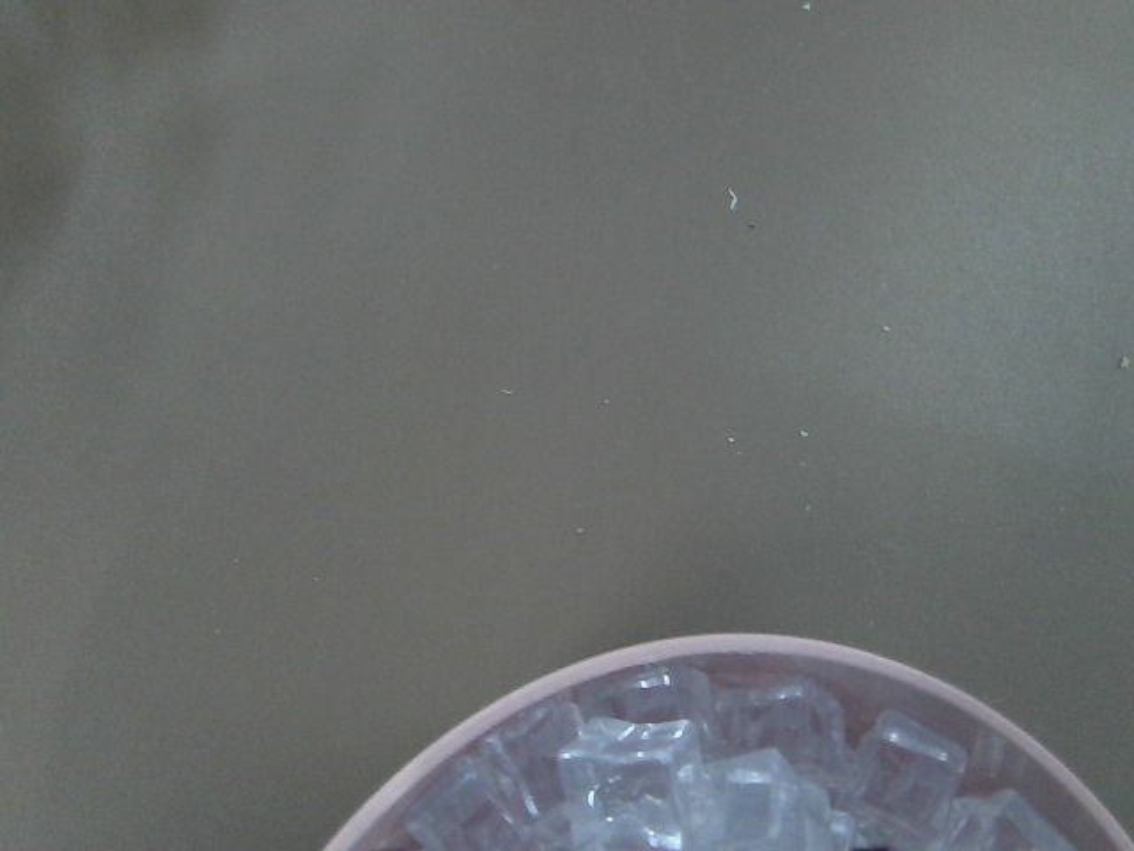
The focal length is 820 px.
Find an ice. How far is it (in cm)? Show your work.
Position in the image: (908, 766)
Edge pixels: (856, 763), (950, 799)
Span in the image = √((950 − 856)² + (799 − 763)²) = 101 px
True span ≈ 2.1 cm
Depth = focal length × true span / span in the image = 820 × 2.1 / 101 = 17.0 cm
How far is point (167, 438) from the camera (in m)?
0.245
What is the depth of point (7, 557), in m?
0.233
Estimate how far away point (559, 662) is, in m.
0.250
